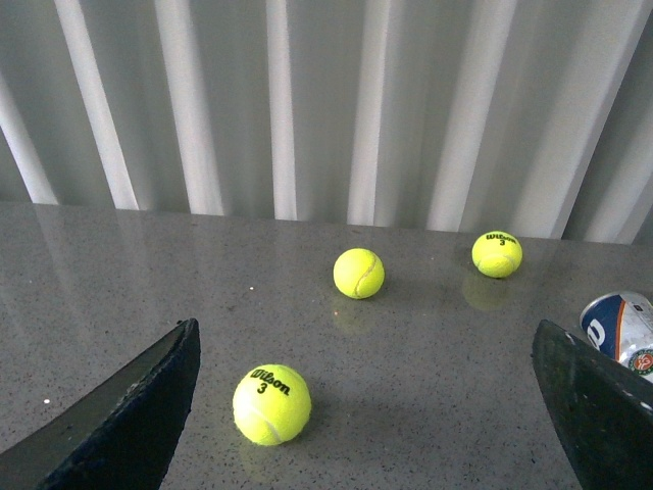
1. Which is closer to where the photo was taken from, the ball near (x=270, y=397) or the can? Answer in a sentence.
Comparing how far the ball near (x=270, y=397) and the can are from the camera, the nearer is the ball.
2. Hey, how wide's the ball near (x=270, y=397) in metres? Answer in a sentence.
To grasp the ball near (x=270, y=397), the gripper must open about 0.066 metres.
